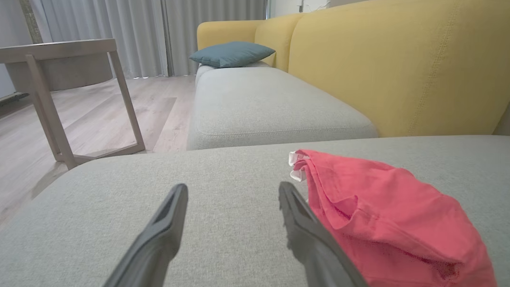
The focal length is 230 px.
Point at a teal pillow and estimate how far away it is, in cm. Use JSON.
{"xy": [237, 53], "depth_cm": 159.4}
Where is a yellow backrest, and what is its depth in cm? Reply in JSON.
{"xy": [418, 56], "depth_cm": 56.5}
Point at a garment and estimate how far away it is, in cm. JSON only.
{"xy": [401, 229], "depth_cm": 16.2}
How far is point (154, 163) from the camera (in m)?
0.421
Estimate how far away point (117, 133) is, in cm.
155.0
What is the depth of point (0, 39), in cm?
226.5
